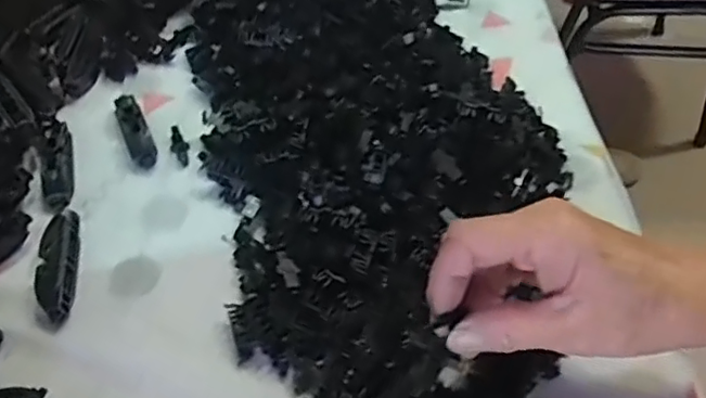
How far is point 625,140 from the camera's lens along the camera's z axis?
4.045 ft

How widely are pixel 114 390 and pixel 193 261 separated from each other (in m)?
0.093

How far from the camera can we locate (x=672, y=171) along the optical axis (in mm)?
1269

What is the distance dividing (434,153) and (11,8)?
1.335 ft

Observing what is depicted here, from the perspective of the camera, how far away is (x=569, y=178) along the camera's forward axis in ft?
1.476

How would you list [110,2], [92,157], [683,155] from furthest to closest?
1. [683,155]
2. [110,2]
3. [92,157]

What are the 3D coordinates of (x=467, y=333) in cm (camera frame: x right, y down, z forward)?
(5.3, 6.2, 30.2)

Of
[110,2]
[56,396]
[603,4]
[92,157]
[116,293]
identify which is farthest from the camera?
[603,4]

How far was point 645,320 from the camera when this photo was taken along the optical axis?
27.9 centimetres

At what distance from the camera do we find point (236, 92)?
0.497 metres

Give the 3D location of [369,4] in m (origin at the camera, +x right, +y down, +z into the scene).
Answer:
(0.013, -0.161, 0.538)

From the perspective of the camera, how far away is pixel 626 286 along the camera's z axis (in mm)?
279

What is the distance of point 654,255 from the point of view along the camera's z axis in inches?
11.50

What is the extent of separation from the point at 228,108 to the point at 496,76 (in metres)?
0.210

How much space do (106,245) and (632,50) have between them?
3.201 ft

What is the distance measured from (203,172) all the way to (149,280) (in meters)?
0.088

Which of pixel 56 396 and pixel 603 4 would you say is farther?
pixel 603 4

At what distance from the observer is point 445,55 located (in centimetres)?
51.4

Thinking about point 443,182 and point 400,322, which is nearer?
point 400,322

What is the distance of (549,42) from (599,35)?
0.629 metres

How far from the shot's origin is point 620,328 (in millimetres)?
280

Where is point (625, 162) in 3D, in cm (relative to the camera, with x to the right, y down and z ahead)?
(52.4, -7.1, 125.4)

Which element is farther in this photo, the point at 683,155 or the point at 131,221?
the point at 683,155
